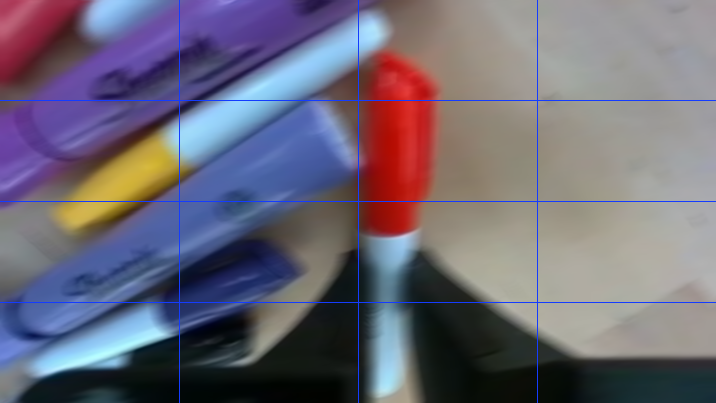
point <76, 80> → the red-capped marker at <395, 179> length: 6.6 cm.
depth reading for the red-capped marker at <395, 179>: 9.3 cm.
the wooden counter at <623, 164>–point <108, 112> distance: 11.0 cm.
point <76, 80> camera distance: 8.3 cm.
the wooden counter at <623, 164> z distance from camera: 9.8 cm.
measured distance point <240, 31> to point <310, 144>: 2.4 cm.
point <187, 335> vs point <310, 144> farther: Point <187, 335>.
